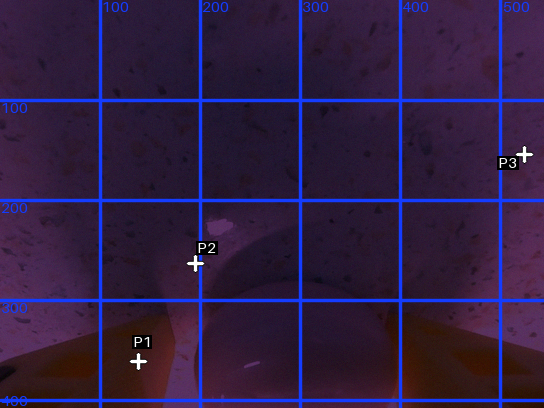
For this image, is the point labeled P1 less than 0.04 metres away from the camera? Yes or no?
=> No
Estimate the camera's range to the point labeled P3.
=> 0.066 metres
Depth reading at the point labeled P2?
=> 0.080 metres
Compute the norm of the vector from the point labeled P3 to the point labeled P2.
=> 0.074 metres
